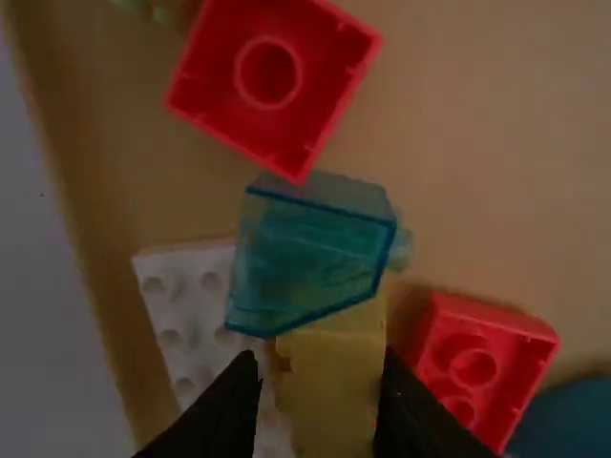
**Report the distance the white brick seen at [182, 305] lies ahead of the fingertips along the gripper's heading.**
2.0 centimeters

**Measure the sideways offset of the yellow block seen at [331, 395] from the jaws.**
0.3 centimeters right

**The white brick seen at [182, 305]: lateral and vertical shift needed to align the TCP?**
4.0 centimeters left and 0.4 centimeters up

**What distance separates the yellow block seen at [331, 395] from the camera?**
8.1 centimeters

